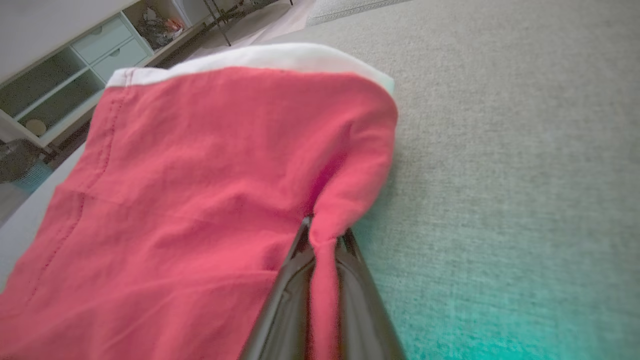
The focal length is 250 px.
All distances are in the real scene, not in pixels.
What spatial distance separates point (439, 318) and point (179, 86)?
139 millimetres

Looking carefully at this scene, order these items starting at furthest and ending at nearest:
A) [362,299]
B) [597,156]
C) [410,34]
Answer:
[410,34]
[597,156]
[362,299]

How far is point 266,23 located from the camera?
6.522ft

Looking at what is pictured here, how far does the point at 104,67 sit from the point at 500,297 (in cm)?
234.6

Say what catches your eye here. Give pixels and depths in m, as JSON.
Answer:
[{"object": "folded red garment", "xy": [199, 164], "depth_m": 0.106}]

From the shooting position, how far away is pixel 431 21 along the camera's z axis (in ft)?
0.62

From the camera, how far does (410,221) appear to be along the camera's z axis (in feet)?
0.32

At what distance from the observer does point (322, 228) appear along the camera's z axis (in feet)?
0.27

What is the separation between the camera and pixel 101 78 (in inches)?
63.04

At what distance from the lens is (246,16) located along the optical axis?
2433 millimetres

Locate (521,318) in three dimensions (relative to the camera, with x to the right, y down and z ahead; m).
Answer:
(0.059, 0.035, 0.070)

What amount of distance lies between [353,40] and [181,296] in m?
0.23

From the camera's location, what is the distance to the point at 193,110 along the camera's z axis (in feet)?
0.36

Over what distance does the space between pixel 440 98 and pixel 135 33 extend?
242.5 cm

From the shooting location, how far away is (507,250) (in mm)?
80

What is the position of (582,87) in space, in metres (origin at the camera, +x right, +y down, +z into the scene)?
(0.116, -0.050, 0.103)

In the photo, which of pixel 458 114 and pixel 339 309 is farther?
pixel 458 114

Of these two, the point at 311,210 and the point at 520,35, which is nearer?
the point at 311,210
